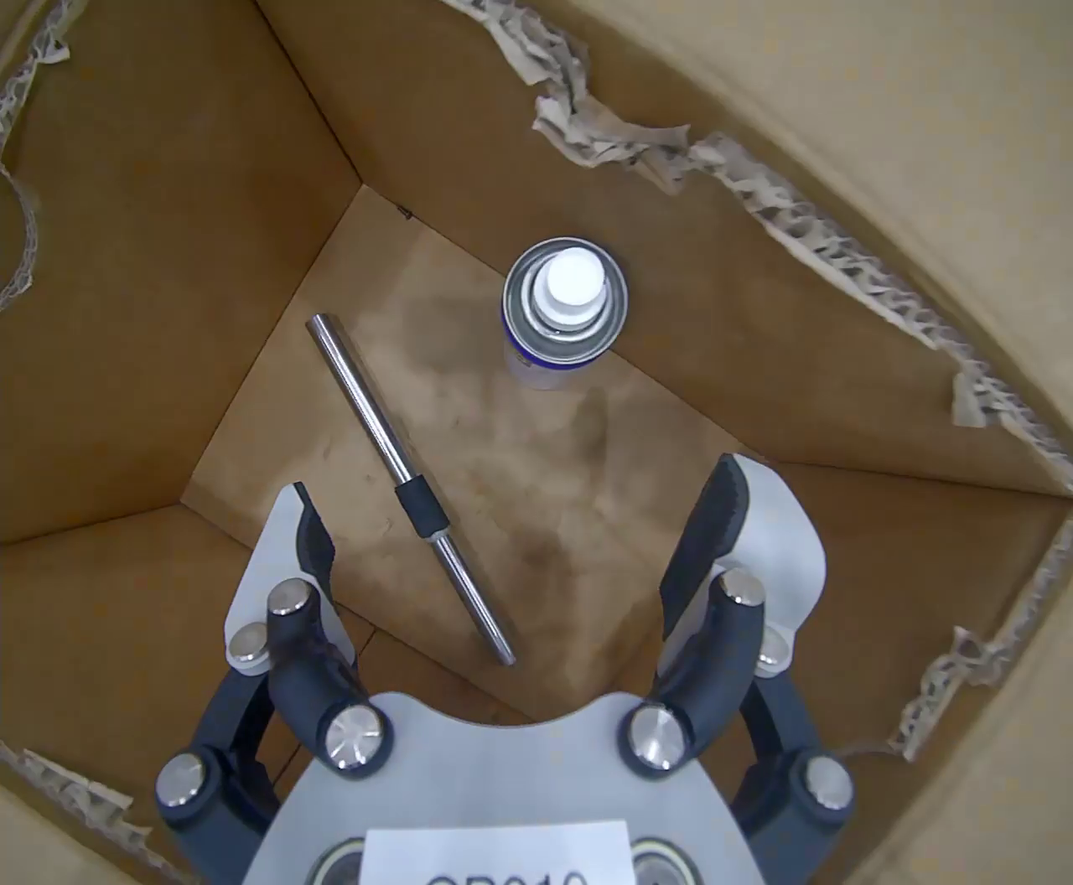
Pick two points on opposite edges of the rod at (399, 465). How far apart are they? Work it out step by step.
Physical size ≈ 22.4 cm
Opposite edges: (316, 314), (509, 665)
Size in the image = √((509 - 316)² + (665 - 314)²) = 401 px
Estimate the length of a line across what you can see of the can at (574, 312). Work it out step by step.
Physical size ≈ 4.4 cm
Opposite edges: (501, 312), (626, 312)
Size in the image = 626 - 501 = 125 px
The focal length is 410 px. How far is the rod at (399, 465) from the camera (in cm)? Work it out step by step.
Distance from the camera = focal length × physical size / size in the image = 410 × 22.4 / 401 = 22.9 cm
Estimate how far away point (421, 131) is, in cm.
13.7
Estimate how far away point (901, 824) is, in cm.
9.6
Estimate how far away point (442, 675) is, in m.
0.240
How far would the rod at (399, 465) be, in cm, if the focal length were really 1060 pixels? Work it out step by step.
Distance from the camera = focal length × physical size / size in the image = 1060 × 22.4 / 401 = 59.2 cm
